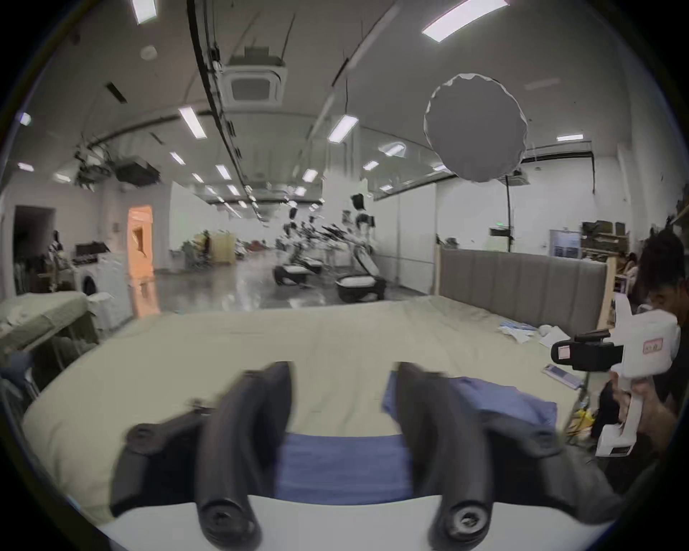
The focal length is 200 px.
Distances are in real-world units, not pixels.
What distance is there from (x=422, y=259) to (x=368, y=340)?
2715 mm

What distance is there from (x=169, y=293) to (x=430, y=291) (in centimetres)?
505.3

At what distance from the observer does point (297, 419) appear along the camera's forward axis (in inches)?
13.62

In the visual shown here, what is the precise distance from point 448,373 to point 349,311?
0.653 metres

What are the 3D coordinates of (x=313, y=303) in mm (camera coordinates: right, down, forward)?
(-451, 386, 2909)

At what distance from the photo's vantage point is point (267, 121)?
5.249 m

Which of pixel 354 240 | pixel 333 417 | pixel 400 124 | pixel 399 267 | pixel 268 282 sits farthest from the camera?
pixel 400 124

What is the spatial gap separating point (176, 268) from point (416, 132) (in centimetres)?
980.9

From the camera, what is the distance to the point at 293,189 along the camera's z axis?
8.029 metres

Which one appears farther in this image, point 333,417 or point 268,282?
point 268,282

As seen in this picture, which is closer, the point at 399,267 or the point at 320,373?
the point at 320,373

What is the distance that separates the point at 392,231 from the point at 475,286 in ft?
9.882

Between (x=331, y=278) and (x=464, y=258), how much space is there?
12.471ft

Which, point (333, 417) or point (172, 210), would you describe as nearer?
point (333, 417)

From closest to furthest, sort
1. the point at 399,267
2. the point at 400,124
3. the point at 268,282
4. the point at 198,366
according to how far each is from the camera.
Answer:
1. the point at 198,366
2. the point at 399,267
3. the point at 268,282
4. the point at 400,124

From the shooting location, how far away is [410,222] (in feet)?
11.028

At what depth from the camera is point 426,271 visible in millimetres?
3057

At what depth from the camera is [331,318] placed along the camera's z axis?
0.960m

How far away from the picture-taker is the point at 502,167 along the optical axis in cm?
98.2

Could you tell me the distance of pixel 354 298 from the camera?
282.9 centimetres

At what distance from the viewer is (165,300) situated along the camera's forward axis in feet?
9.074

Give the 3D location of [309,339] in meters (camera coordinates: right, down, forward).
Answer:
(-0.132, 0.237, 0.733)

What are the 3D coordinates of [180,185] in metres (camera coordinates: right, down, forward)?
(-5.774, -3.189, 5.173)
